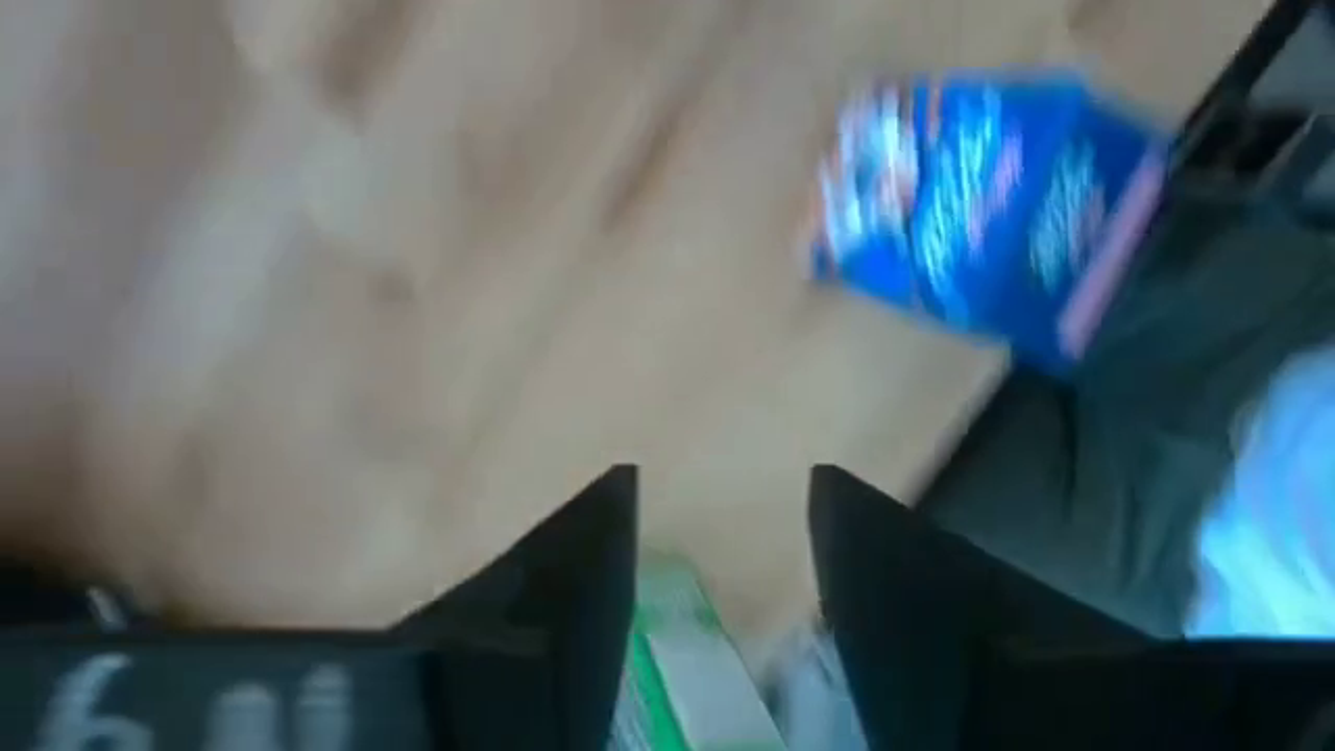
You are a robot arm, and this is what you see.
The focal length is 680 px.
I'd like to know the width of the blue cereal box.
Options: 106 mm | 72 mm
72 mm

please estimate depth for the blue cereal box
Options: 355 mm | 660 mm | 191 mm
191 mm

